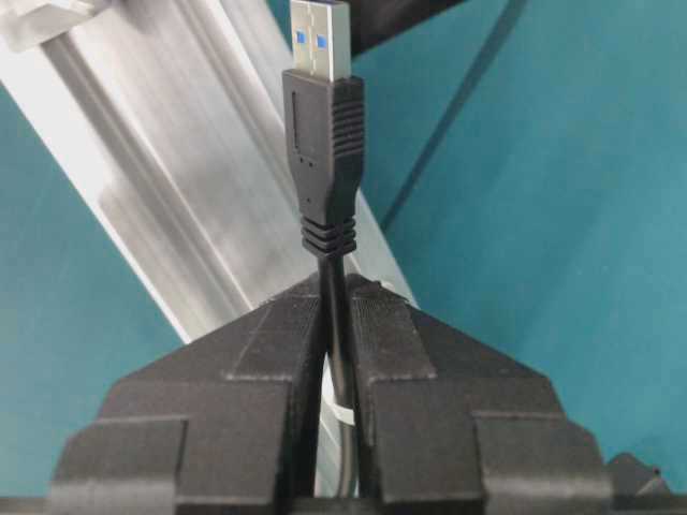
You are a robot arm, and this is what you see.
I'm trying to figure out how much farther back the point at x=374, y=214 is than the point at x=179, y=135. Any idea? Something like 4.6 cm.
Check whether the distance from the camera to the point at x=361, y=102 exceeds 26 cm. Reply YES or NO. NO.
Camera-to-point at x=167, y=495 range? It's 7.7 cm away.
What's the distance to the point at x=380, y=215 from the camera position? I'd say 21.7 cm.
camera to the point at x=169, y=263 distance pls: Maybe 17.9 cm.
